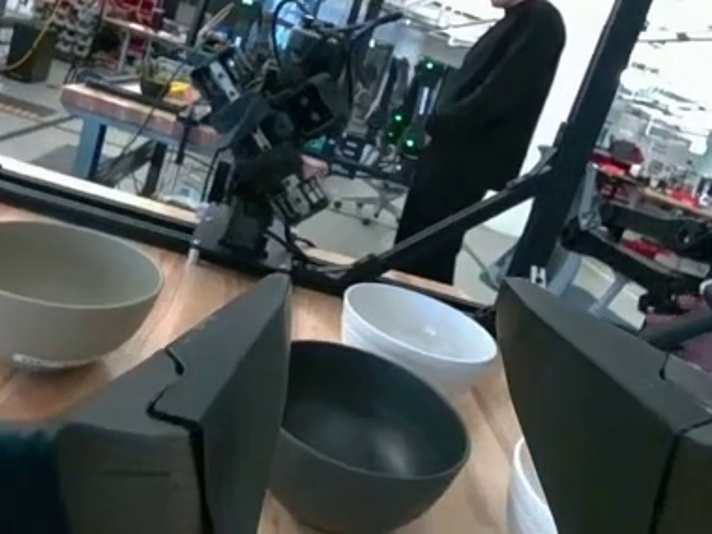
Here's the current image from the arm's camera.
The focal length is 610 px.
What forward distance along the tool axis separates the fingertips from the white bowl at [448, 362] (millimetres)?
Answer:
340 millimetres
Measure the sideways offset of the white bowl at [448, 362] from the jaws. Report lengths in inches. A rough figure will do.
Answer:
3 inches right
